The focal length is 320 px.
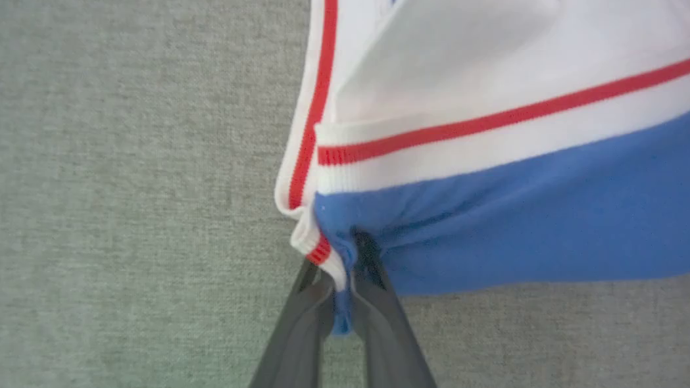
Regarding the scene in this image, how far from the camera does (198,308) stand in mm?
95

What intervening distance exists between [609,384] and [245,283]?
0.423ft

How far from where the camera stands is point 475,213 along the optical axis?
0.313 feet

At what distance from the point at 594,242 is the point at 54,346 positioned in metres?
0.17

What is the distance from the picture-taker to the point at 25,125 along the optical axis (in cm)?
9.7

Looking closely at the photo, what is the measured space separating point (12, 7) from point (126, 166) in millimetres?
72

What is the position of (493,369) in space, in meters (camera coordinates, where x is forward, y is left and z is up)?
(0.103, -0.048, -0.057)

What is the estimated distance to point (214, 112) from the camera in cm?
10.0

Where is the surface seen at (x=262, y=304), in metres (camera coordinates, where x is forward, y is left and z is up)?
(0.097, 0.025, -0.033)

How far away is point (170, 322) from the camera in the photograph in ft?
0.31

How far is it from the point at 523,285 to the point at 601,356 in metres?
0.04

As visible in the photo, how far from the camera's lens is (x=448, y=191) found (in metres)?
0.09

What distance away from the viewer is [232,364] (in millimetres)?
95

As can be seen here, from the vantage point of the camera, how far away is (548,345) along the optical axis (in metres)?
0.10

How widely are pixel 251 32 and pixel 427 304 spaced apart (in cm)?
10.5

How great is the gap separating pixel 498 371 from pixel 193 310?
0.10 meters

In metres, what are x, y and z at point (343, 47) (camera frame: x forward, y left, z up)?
(0.103, 0.001, 0.047)

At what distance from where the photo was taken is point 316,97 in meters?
0.10
